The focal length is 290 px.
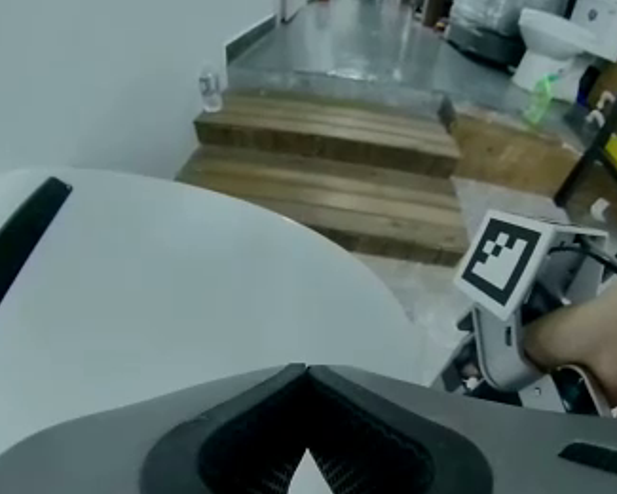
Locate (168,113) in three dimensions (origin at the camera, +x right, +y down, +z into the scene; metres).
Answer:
(-0.453, -0.428, 0.806)

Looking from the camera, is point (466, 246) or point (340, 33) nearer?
point (466, 246)

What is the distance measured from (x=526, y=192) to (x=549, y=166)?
169mm

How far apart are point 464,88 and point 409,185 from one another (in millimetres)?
694

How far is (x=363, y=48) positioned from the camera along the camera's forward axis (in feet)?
4.669

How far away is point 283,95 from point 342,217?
2.145 ft

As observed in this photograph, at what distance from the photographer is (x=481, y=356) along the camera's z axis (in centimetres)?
16.3

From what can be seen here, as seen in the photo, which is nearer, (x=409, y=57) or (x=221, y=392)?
(x=221, y=392)

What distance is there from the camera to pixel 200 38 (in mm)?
854

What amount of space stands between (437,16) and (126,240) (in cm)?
317.9

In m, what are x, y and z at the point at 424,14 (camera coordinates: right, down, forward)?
(1.133, -2.213, 2.149)

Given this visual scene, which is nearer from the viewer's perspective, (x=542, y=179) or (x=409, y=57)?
(x=542, y=179)

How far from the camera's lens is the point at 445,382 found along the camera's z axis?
0.693 feet

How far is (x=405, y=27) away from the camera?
6.513 ft

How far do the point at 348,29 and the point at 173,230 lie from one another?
214.8 centimetres

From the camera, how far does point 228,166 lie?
38.70 inches

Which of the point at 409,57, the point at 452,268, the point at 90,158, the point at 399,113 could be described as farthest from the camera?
the point at 409,57

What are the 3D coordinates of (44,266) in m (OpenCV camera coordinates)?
(-0.286, 0.027, 0.245)

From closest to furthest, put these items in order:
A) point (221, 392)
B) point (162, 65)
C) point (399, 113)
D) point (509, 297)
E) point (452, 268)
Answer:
point (221, 392) → point (509, 297) → point (162, 65) → point (452, 268) → point (399, 113)

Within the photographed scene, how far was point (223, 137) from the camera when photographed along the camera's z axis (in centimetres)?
102.7

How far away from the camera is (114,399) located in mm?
193

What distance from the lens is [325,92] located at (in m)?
1.152

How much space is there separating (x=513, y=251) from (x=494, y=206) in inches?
45.57
